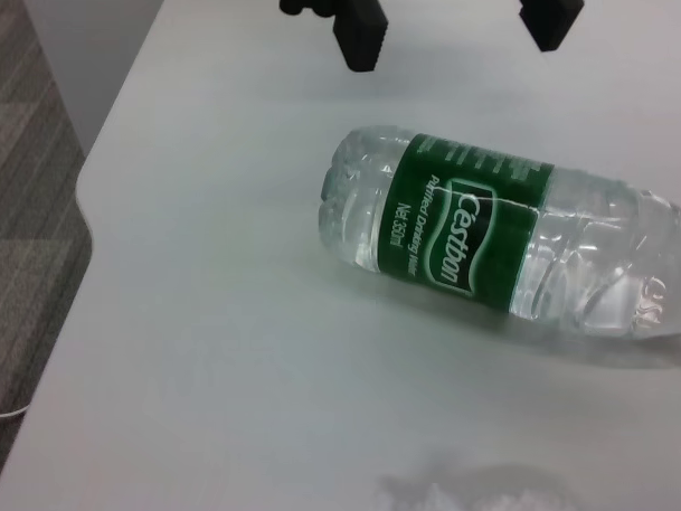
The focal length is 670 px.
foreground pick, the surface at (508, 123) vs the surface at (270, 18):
The surface at (508, 123).
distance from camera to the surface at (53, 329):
1125 millimeters.
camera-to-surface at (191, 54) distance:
433 millimeters.
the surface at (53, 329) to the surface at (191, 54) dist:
827 millimeters.
